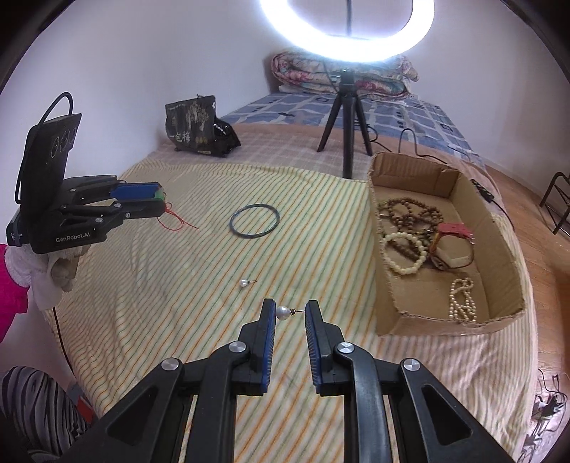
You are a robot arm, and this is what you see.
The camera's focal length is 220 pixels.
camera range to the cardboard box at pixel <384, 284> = 0.166 meters
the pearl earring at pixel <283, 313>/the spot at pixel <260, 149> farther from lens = The spot at pixel <260, 149>
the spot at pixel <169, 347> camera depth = 0.195 meters
